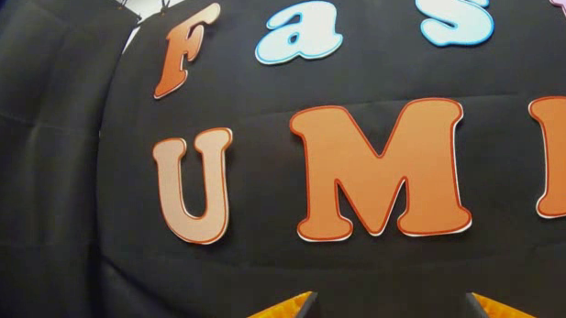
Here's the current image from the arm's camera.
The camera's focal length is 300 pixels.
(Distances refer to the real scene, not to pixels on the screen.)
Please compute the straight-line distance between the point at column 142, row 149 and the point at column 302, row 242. 66.5 cm
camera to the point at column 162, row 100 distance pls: 94.2 cm
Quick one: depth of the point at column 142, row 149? 95.3 cm
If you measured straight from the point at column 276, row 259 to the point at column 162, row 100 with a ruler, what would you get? 68.5 cm
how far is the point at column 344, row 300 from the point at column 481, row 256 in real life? 34.1 cm
